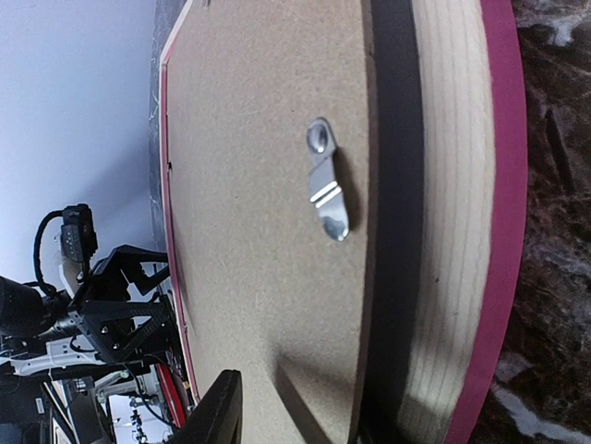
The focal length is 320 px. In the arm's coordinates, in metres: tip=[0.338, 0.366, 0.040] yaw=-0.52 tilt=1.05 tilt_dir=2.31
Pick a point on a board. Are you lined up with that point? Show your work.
Board: at (249, 185)
Where the gripper would land, going straight down: (302, 377)
Error right in the image ≈ -0.041 m
Error up in the image ≈ 0.060 m
Image right, in the arm's axes = (cos(yaw), sin(yaw)) = (cos(-0.52), sin(-0.52)) = (0.868, -0.497)
Image up, in the arm's axes = (-sin(yaw), cos(yaw)) = (0.497, 0.868)
Move = error right * image right + error up * image up = -0.041 * (0.868, -0.497) + 0.060 * (0.497, 0.868) = (-0.006, 0.072) m
Goal = tip + move = (0.338, 0.366) + (-0.006, 0.072) = (0.332, 0.438) m
Length of the move = sqrt((-0.006)^2 + 0.072^2) = 0.072 m
Lined up (within 0.02 m)? 0.072 >= 0.02, so no
